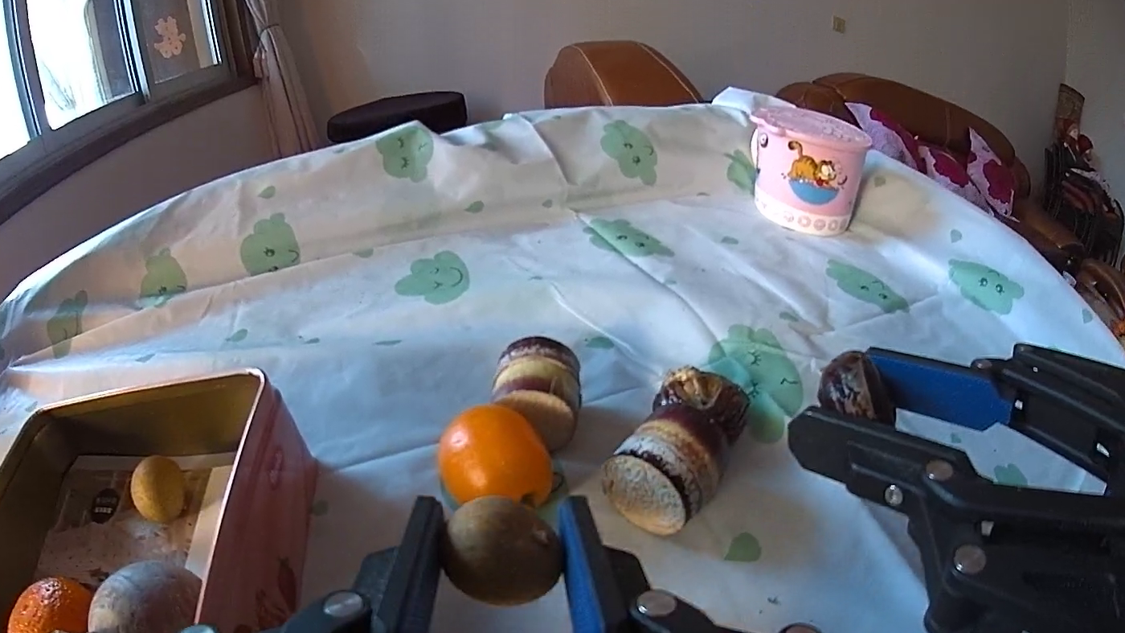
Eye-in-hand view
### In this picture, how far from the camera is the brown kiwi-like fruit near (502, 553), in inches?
around 3.9 in

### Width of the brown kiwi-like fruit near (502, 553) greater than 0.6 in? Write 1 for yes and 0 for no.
1

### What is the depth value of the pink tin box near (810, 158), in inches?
around 10.6 in

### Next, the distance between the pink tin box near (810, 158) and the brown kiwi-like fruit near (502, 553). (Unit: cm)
around 34.0 cm

